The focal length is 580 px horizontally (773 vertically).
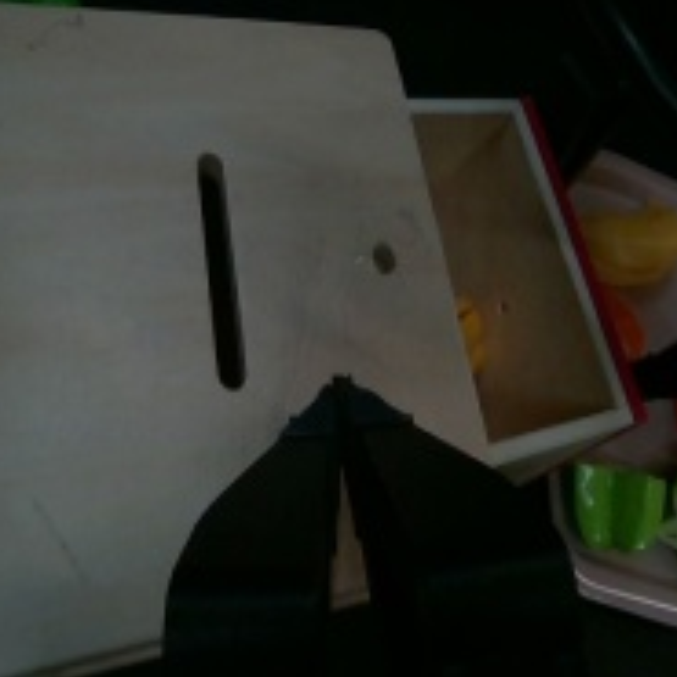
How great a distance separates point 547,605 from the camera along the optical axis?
7.2 cm

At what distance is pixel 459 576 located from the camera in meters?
0.07

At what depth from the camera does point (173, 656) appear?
70 millimetres

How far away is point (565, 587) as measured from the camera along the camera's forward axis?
2.87 inches
